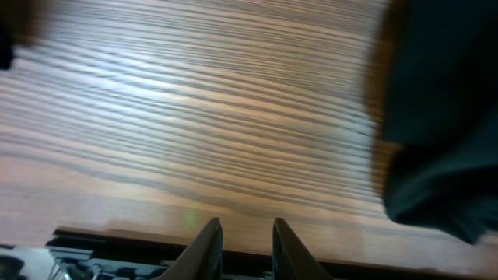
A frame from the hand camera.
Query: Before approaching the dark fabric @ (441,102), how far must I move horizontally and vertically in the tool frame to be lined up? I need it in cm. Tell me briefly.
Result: The gripper should go 12.2 centimeters right and 2.5 centimeters up.
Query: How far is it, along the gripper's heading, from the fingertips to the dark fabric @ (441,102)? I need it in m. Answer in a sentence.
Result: To be level with the dark fabric @ (441,102), the gripper must still advance 0.082 meters.
